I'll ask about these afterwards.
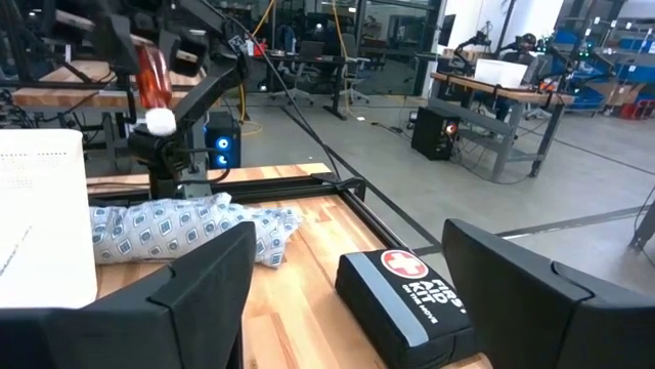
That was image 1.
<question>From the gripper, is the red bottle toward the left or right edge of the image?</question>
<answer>left</answer>
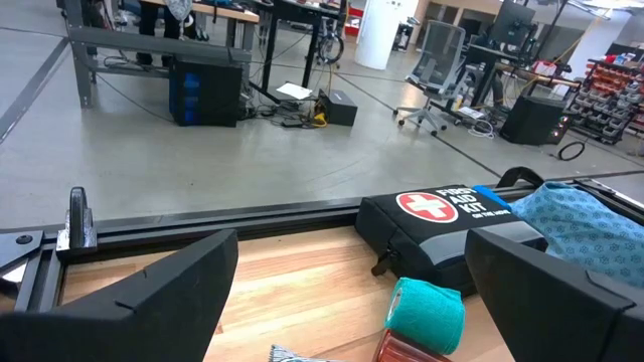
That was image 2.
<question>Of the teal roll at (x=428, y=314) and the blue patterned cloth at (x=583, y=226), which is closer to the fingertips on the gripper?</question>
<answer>the teal roll</answer>
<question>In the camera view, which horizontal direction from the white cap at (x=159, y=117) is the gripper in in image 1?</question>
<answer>right</answer>
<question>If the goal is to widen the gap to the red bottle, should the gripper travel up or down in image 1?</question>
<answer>down</answer>
